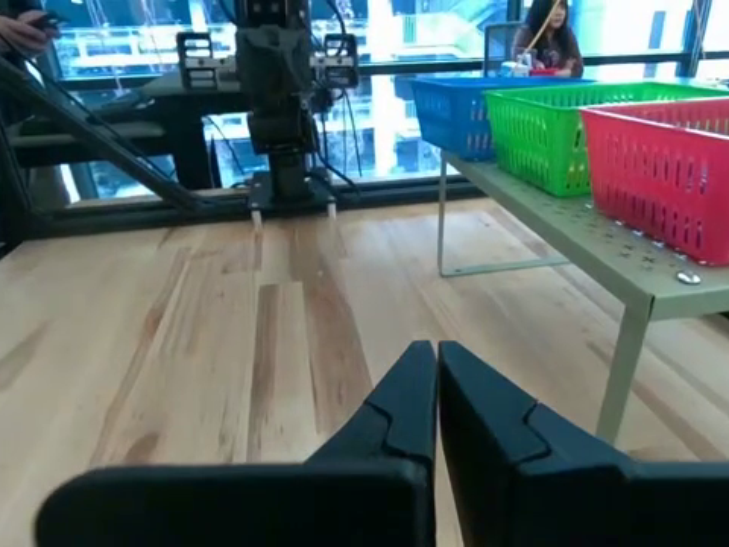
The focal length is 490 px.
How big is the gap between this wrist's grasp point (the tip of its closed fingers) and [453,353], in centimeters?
1.4

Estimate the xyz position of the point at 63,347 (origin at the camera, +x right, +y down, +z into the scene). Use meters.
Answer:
(-0.258, 0.063, 0.437)

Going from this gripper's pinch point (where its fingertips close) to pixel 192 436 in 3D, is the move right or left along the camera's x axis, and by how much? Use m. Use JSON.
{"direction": "left", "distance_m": 0.129}

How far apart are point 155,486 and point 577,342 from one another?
409mm

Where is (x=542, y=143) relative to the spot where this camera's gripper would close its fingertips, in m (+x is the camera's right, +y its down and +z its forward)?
(0.095, -0.100, 0.194)

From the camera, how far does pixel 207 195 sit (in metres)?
0.781

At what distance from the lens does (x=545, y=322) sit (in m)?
0.424

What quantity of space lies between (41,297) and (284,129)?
0.344 meters

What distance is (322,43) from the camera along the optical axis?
1.755 ft

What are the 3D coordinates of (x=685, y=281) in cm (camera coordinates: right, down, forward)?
(13.5, 0.3, 19.7)

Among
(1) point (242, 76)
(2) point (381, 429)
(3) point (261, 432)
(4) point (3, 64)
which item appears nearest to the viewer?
(2) point (381, 429)

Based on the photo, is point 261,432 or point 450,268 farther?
point 450,268

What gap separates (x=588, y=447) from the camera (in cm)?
5.9

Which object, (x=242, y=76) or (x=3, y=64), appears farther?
(x=3, y=64)

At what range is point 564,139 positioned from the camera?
28.4cm

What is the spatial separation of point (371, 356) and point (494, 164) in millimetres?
182

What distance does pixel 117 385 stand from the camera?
38.3 cm

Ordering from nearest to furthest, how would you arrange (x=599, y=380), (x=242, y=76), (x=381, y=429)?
(x=381, y=429)
(x=599, y=380)
(x=242, y=76)

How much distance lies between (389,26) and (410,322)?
327.2 cm

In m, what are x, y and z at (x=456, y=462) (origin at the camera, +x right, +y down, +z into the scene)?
(0.016, 0.033, 0.084)

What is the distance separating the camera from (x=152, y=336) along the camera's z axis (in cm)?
44.4

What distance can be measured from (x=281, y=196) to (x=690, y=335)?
543 millimetres

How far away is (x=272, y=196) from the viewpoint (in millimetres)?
732

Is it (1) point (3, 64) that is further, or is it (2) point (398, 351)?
(1) point (3, 64)

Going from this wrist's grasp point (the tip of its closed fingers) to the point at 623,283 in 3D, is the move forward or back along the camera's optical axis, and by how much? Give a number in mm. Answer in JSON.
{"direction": "forward", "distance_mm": 102}

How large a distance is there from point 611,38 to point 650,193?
14.040 ft

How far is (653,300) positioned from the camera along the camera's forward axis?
0.191 metres
